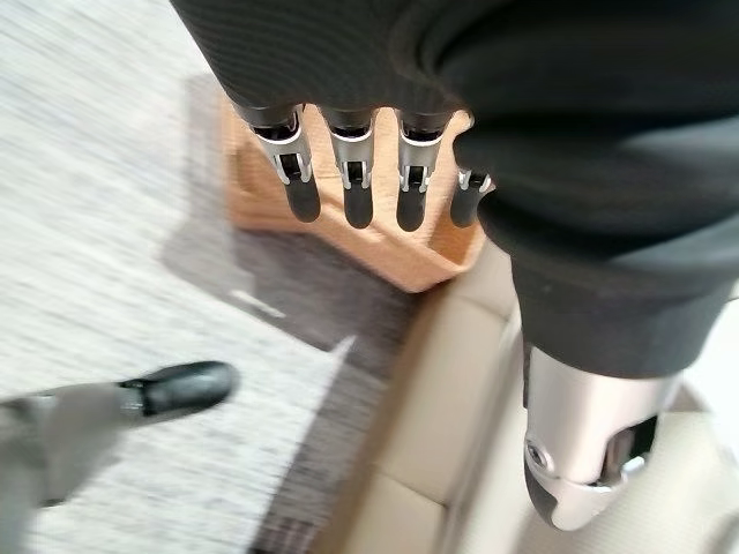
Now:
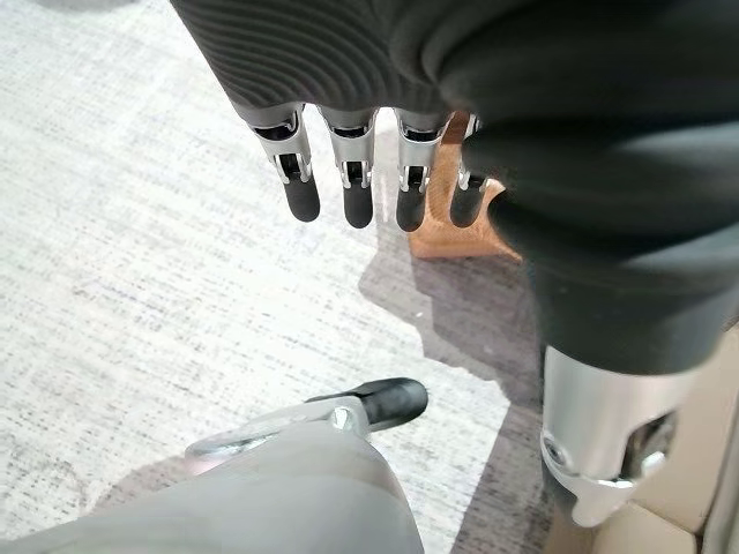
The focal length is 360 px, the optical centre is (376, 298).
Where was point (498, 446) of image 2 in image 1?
[314, 425]
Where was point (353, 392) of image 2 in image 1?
[139, 379]
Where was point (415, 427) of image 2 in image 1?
[223, 413]
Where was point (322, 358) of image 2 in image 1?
[106, 340]
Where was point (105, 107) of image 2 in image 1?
out of view
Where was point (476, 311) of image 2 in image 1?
[302, 289]
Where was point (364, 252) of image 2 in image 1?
[170, 216]
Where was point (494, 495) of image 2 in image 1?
[305, 473]
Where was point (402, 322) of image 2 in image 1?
[214, 300]
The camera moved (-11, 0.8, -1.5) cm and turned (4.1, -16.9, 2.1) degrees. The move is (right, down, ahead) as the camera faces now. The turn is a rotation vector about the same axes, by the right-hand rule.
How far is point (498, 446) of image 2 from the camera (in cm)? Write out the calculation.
Match in image 1: (314, 425)
Lens distortion: small
With the camera's turn undone = (314, 425) rotated by (-4.1, 16.9, -2.1) degrees = (426, 454)
Parallax in x = 426 − 498 = -72 px
Pixels from centre = 426 − 376 = 50 px
Depth = (focal length × move right − pixels from centre × move ahead) / parallax = (360 × (-11) − 50 × (-1.5)) / (-72) = (-3960 − (-75)) / (-72) = -3885 / (-72) = 54.0 cm
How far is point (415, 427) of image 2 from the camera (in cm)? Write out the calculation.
Match in image 1: (223, 413)
Lens distortion: small
With the camera's turn undone = (223, 413) rotated by (-4.1, 16.9, -2.1) degrees = (340, 436)
Parallax in x = 340 − 415 = -75 px
Pixels from centre = 340 − 376 = -36 px
Depth = (focal length × move right − pixels from centre × move ahead) / parallax = (360 × (-11) − (-36) × (-1.5)) / (-75) = (-3960 − 54) / (-75) = -4014 / (-75) = 53.5 cm
